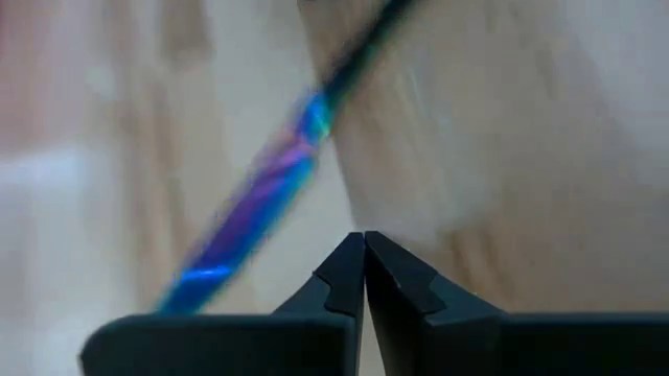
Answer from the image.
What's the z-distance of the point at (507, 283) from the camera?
112 millimeters.
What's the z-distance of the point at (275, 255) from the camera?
137 millimeters.
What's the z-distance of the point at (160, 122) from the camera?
177 millimeters.
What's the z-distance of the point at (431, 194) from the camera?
125 millimeters.
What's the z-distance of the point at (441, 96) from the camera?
130 millimeters.
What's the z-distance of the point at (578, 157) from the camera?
111 millimeters.
